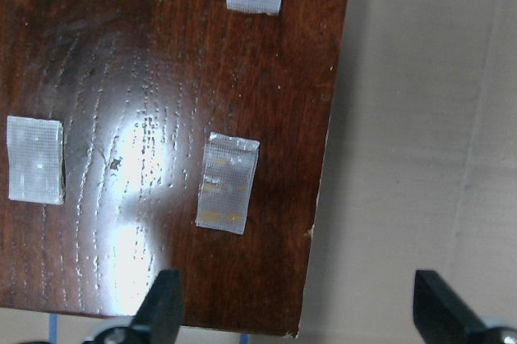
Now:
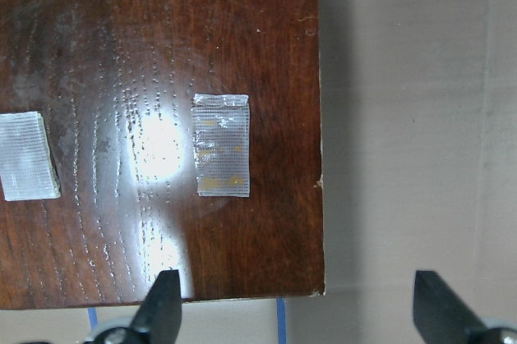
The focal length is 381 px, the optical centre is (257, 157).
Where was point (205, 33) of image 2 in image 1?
[230, 80]
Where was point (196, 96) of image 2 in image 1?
[212, 134]
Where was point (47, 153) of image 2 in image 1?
[60, 161]
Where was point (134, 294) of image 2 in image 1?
[114, 308]
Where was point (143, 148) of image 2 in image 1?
[151, 172]
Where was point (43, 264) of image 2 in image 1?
[32, 266]
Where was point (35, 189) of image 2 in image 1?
[41, 193]
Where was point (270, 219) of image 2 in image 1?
[257, 259]
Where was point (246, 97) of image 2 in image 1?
[257, 143]
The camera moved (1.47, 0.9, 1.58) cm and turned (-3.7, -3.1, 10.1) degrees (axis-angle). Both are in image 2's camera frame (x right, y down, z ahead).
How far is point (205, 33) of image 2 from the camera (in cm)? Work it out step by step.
Same point in image 1: (230, 80)
Lens distortion: small
Corrected for the turn = (230, 80) rotated by (3.7, 3.1, -10.1) degrees = (235, 59)
Shift in x = 235 − 205 = 30 px
Pixels from centre = 235 − 257 = -22 px
Depth = (focal length × move right − pixels from centre × move ahead) ÷ shift = (381 × 1.47 − (-22) × 1.58) ÷ 30 = (560.07 − (-34.76)) ÷ 30 = 594.83 ÷ 30 = 19.8 cm
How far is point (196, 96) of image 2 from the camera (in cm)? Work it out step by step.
Same point in image 1: (212, 134)
Lens distortion: small
Corrected for the turn = (212, 134) rotated by (3.7, 3.1, -10.1) degrees = (227, 116)
Shift in x = 227 − 196 = 31 px
Pixels from centre = 227 − 257 = -30 px
Depth = (focal length × move right − pixels from centre × move ahead) ÷ shift = (381 × 1.47 − (-30) × 1.58) ÷ 31 = (560.07 − (-47.4)) ÷ 31 = 607.47 ÷ 31 = 19.6 cm
